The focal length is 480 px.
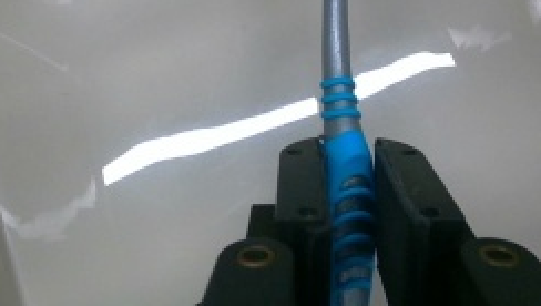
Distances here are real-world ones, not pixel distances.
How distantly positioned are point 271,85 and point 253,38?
0.016 metres

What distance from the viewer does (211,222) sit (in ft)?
0.461

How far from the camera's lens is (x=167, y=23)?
0.150 metres

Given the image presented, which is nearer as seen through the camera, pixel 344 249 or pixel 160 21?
pixel 344 249

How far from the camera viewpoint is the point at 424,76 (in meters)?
0.138

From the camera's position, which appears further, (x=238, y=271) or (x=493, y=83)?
(x=493, y=83)

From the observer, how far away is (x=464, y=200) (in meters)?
0.133

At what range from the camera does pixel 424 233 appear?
72mm

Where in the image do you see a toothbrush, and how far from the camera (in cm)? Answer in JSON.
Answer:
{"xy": [340, 47], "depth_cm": 9.2}

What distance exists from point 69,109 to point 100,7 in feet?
0.109

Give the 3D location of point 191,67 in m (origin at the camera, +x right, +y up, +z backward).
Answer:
(-0.023, 0.026, -0.147)

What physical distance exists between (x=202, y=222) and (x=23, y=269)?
54 mm

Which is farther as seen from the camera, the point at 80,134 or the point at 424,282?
the point at 80,134

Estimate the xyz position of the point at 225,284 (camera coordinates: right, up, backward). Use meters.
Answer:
(-0.006, -0.018, -0.066)

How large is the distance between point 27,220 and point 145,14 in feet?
0.232

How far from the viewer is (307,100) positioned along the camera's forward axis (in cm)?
14.1

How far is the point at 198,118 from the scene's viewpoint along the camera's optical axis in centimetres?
14.4

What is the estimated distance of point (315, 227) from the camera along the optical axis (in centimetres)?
7.5
